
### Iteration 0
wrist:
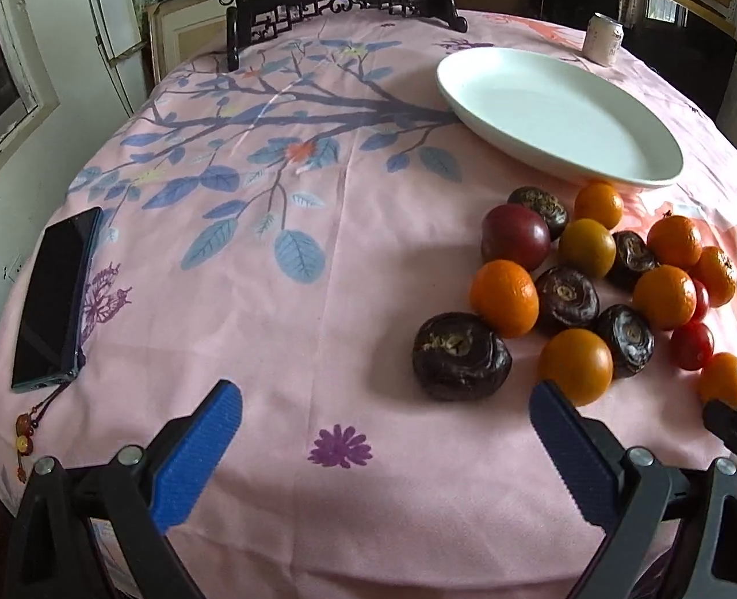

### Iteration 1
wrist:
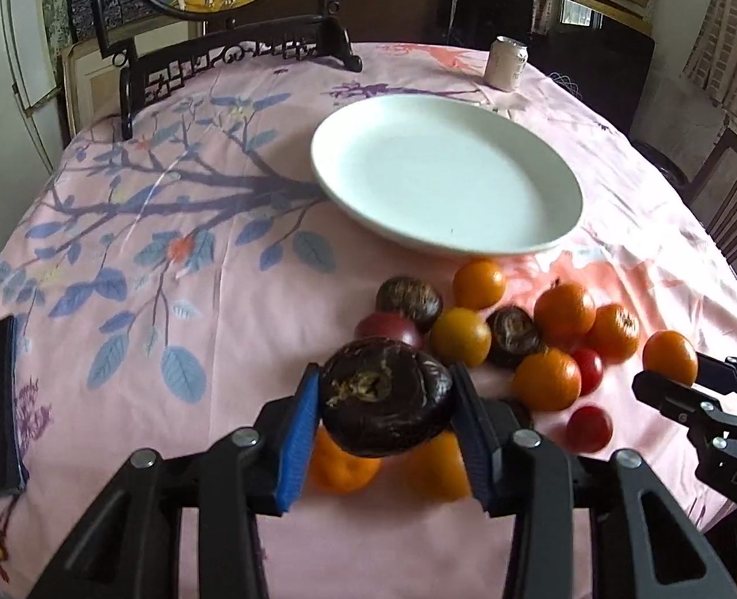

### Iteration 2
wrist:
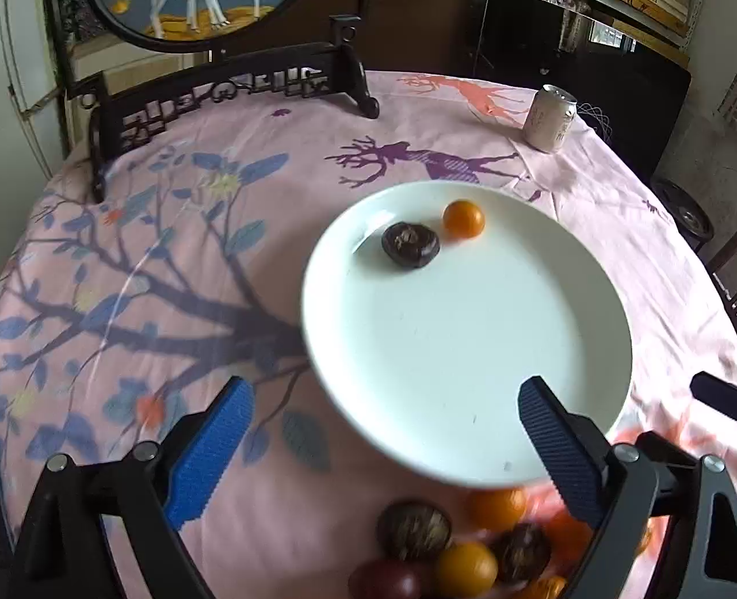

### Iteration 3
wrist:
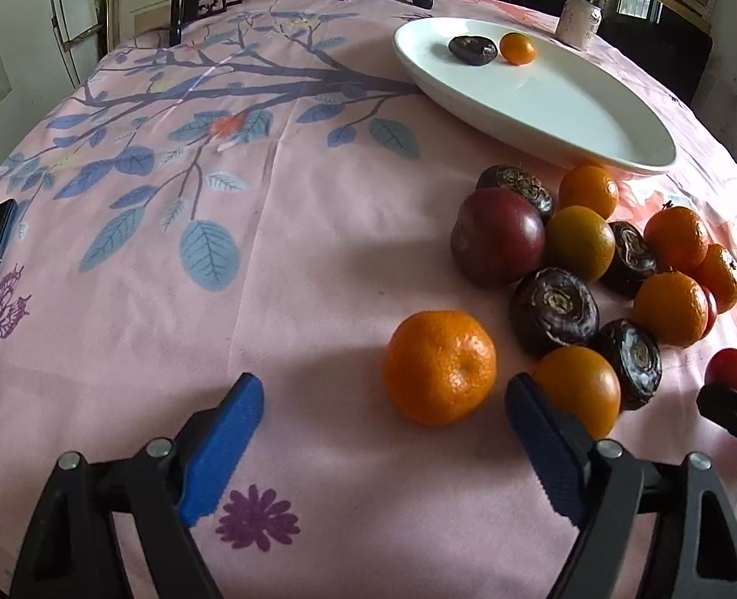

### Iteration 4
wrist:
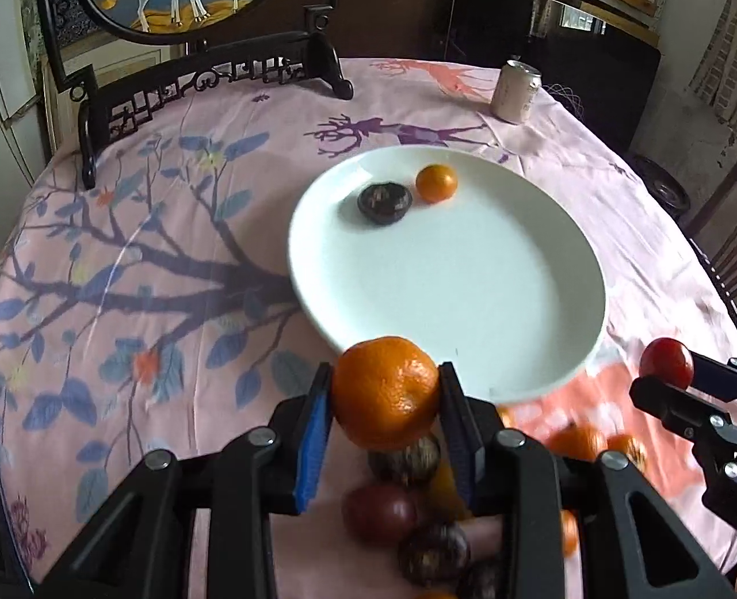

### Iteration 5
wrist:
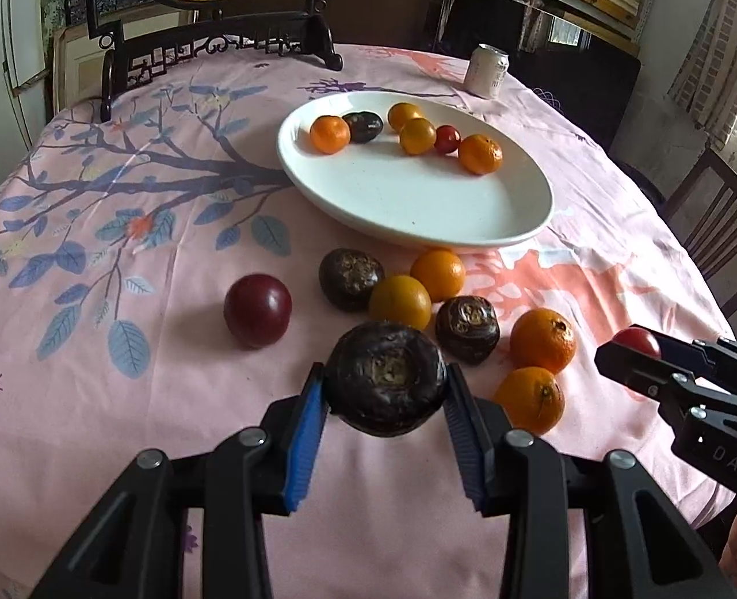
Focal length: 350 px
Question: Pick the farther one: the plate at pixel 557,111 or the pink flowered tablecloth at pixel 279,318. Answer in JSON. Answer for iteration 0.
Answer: {"result": "plate"}

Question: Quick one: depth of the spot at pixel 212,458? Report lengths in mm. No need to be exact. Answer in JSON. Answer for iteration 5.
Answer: {"result_mm": 67}

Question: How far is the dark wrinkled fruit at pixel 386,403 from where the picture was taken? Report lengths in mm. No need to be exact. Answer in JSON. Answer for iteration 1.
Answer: {"result_mm": 104}

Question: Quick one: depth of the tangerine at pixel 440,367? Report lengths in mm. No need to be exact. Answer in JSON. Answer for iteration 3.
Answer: {"result_mm": 100}

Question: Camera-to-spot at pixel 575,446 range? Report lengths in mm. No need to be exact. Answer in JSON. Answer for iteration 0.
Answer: {"result_mm": 77}

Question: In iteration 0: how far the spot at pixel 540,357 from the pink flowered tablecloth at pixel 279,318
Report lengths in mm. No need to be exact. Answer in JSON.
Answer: {"result_mm": 131}

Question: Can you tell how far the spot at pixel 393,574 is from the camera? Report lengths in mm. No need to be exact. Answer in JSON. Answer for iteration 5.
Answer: {"result_mm": 129}

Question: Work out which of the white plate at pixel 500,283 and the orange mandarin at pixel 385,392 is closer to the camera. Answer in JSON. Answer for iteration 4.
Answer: {"result": "orange mandarin"}

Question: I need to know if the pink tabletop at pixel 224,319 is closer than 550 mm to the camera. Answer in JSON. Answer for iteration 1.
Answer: {"result": true}

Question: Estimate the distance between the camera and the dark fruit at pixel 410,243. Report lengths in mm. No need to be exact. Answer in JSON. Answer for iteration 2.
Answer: {"result_mm": 268}

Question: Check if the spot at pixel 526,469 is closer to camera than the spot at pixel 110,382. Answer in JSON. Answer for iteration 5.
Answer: {"result": true}

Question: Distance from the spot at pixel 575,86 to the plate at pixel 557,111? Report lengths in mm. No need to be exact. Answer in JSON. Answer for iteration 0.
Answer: {"result_mm": 82}

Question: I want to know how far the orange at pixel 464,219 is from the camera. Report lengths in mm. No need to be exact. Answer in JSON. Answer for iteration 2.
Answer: {"result_mm": 278}

